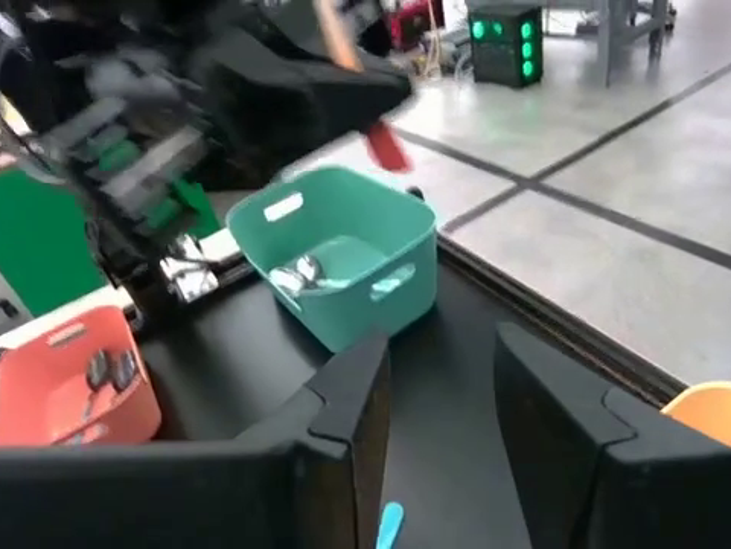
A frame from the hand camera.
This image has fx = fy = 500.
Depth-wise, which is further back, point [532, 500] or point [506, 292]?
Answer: Point [506, 292] lies farther out.
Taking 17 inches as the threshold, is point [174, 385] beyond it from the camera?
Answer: yep
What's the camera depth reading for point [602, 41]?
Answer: The depth is 112.3 inches.
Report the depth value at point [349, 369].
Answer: That's 3.2 inches.
